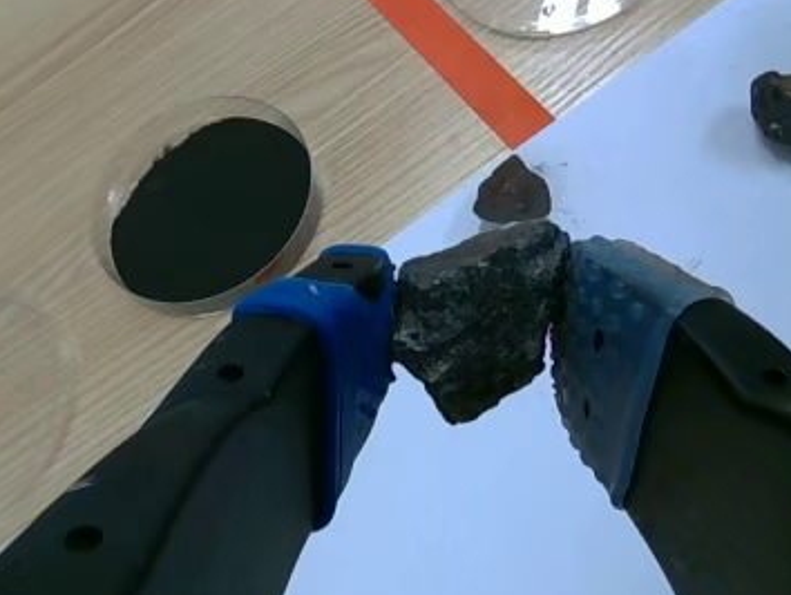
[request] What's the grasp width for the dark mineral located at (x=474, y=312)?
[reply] 2.7 cm
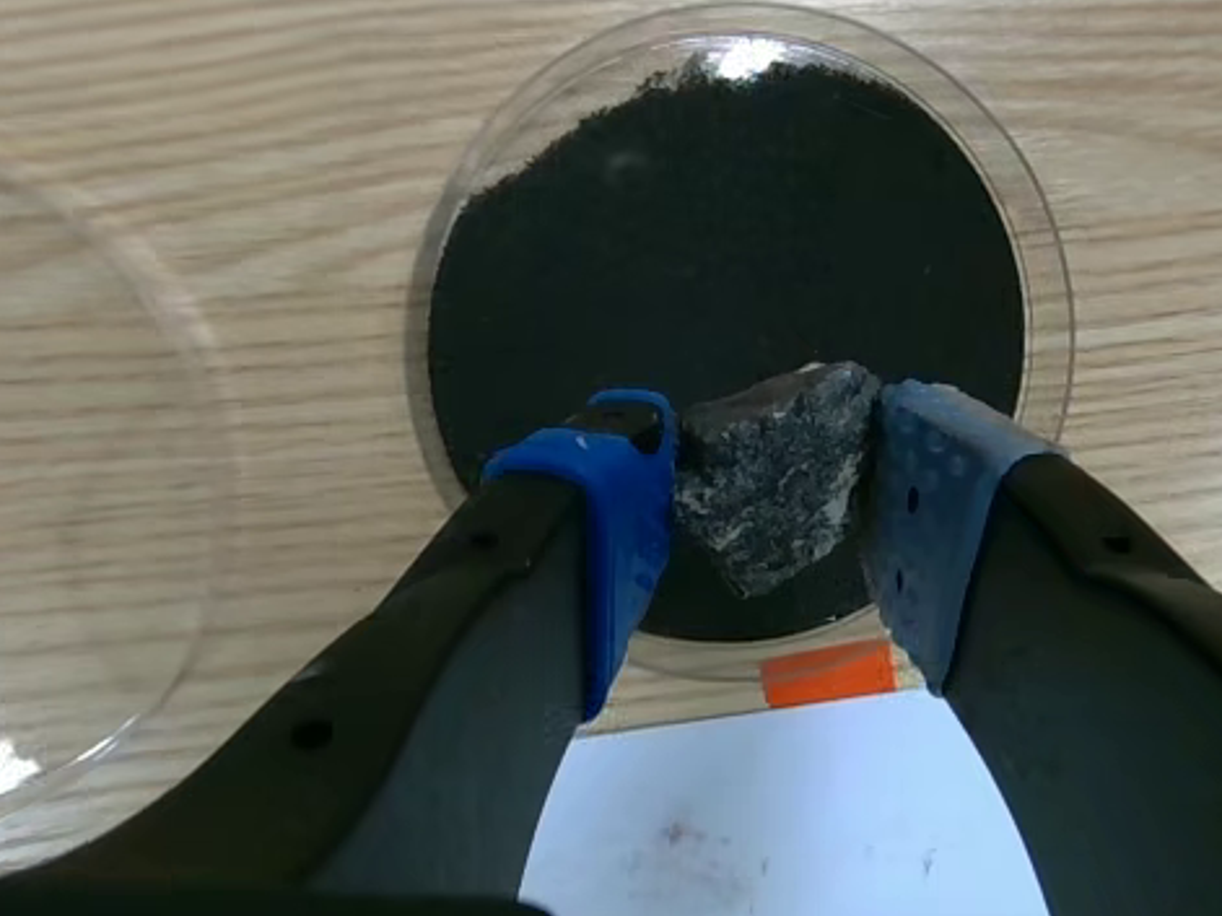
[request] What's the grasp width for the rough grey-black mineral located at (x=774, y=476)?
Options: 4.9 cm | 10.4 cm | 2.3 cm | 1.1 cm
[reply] 2.3 cm
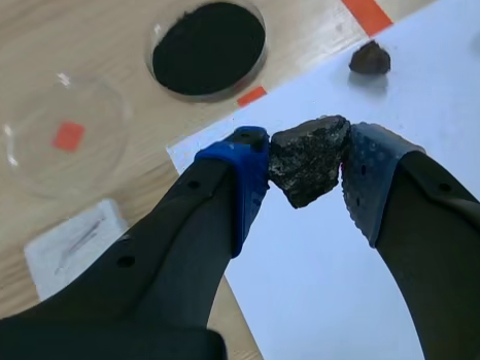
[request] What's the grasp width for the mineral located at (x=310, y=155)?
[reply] 2.3 cm
